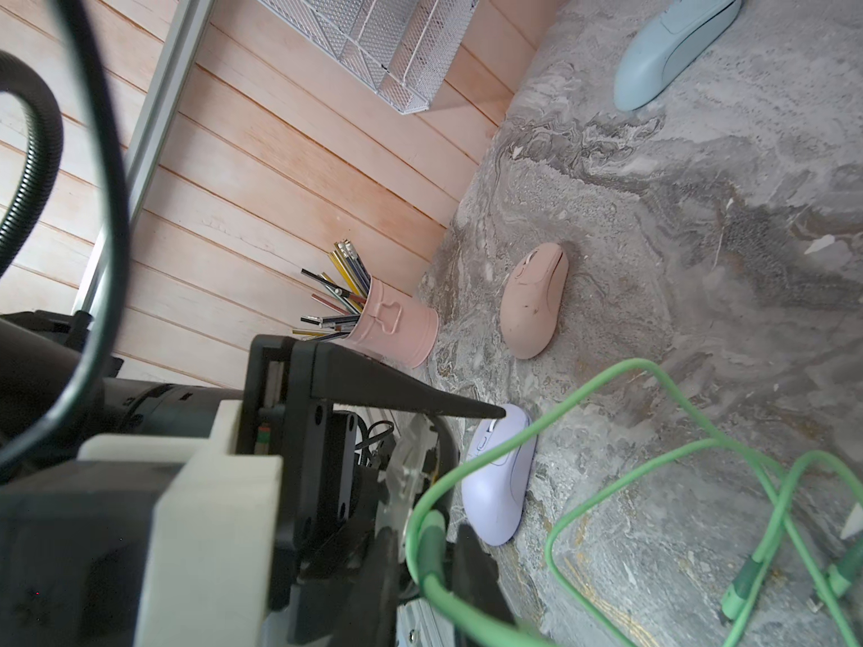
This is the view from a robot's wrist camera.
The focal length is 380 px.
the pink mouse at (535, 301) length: 0.108 m
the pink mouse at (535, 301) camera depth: 0.343 m
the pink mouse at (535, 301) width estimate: 0.055 m
